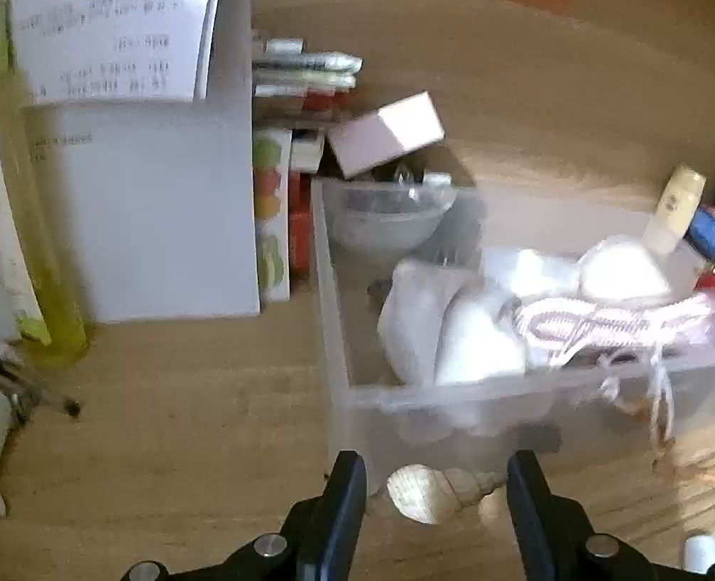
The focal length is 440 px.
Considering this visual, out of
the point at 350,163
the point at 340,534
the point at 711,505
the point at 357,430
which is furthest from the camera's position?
the point at 350,163

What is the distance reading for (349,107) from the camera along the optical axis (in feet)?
1.07

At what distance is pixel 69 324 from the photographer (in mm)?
226

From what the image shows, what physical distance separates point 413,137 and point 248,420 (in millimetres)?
198

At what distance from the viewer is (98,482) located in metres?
0.17

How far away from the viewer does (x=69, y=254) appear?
227mm

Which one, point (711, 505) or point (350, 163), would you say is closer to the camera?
point (711, 505)

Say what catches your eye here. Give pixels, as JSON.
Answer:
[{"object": "clear plastic bin", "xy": [509, 391]}, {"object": "tall yellow bottle", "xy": [23, 213]}, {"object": "pale seashell", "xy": [438, 493]}]

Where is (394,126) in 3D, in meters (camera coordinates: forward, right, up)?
(0.271, 0.020, 0.107)

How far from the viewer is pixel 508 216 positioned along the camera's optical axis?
272 millimetres

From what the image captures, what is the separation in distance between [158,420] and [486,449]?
15.9 centimetres

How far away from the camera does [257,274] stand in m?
0.26

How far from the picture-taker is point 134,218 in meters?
0.23

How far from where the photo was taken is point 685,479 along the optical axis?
0.17 metres

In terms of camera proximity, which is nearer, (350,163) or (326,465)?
(326,465)

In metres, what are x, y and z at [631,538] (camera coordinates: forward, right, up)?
(0.148, 0.124, -0.113)

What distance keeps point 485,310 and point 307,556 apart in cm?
11.7

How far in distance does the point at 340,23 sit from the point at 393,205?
6.23 inches
